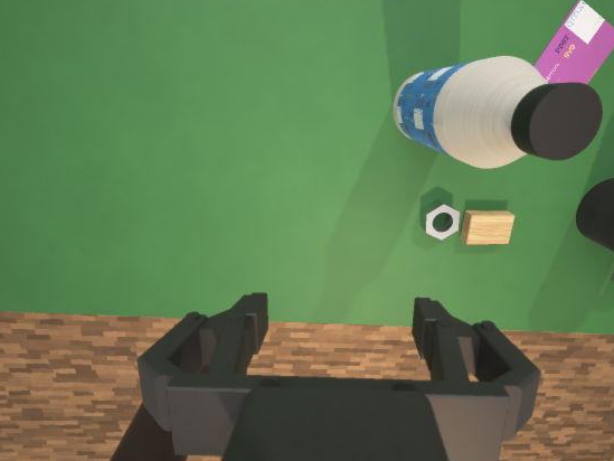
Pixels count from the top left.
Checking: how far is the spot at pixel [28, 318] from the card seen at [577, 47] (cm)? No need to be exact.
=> 188 cm.
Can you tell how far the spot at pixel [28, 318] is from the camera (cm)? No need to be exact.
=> 147 cm.
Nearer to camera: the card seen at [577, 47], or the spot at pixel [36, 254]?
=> The card seen at [577, 47].
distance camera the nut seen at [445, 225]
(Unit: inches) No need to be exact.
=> 12 in.
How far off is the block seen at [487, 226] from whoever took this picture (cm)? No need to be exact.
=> 30 cm.
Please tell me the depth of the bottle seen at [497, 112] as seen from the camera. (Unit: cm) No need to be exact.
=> 14 cm.
